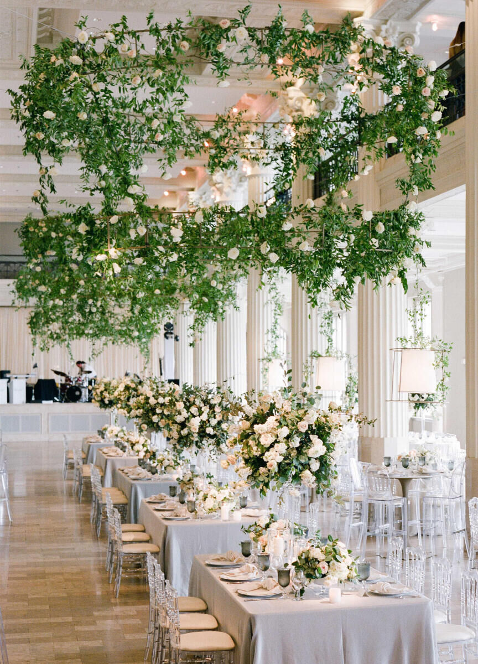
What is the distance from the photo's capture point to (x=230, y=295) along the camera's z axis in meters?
10.8

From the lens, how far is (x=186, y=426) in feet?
28.1

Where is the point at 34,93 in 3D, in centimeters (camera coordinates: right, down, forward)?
(-142, -166, 568)

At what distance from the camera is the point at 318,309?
1302cm

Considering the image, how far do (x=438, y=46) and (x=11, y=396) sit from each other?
1653cm

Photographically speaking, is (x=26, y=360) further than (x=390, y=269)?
Yes

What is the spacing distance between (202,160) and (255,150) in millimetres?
8950

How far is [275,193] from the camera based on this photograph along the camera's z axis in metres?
6.82

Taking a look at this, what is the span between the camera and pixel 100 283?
12.1m

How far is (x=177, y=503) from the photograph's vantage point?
7.69 metres

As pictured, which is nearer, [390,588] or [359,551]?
[390,588]

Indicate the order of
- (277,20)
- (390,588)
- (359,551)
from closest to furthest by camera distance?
(390,588), (277,20), (359,551)

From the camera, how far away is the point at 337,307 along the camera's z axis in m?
17.7

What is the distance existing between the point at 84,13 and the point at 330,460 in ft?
26.9

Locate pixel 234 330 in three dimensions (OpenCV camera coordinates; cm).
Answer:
(-9, -3, 1823)

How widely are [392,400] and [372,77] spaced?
4.48 metres

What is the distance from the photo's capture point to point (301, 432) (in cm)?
510

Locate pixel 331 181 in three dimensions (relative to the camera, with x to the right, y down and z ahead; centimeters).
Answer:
(75, -123, 667)

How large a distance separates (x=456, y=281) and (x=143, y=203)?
1407 cm

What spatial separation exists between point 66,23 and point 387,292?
5.88 m

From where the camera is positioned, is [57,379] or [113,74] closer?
[113,74]

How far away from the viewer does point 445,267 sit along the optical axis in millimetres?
18828

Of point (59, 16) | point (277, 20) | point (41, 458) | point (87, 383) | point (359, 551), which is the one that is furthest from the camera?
point (87, 383)
